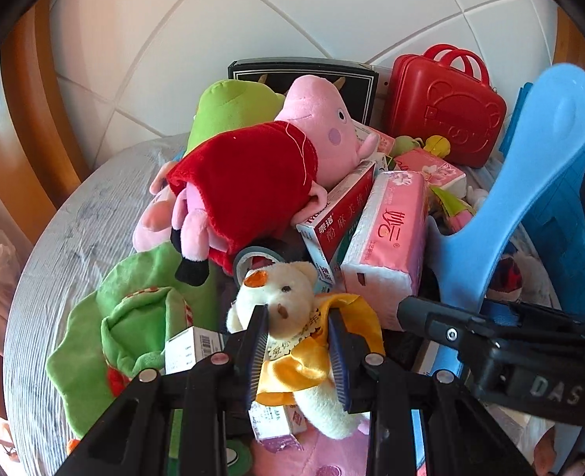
Let me know the depth of the point at (350, 265). Give it in cm. Tell me briefly. Maybe 14.1 centimetres.
Can you tell how far the point at (427, 391) is from the camera in cm? Answer in a sentence. The point at (427, 391) sits about 5.9 centimetres away.
What's the range from the camera to the point at (392, 384) in cm? Tell me briefly. 6.0 centimetres from the camera.
Estimate the distance between the camera and the point at (117, 168). Give it in cm. Tell me briefly. Estimated at 43.7 centimetres.
distance from camera to the point at (279, 366) in cm? Answer in a sentence. It's about 10.5 centimetres away.
As seen in the photo, which lies farther from the camera: the point at (279, 325) or the point at (445, 226)? Answer in a sentence. The point at (445, 226) lies farther out.
Checking: how far is the point at (392, 384) from the point at (279, 325) in cm? Tell me briefly. approx 6.4 centimetres
Please estimate how far the point at (445, 226) lies from the point at (350, 265). Give it in cm. Answer in a sentence. It comes to 14.9 centimetres.
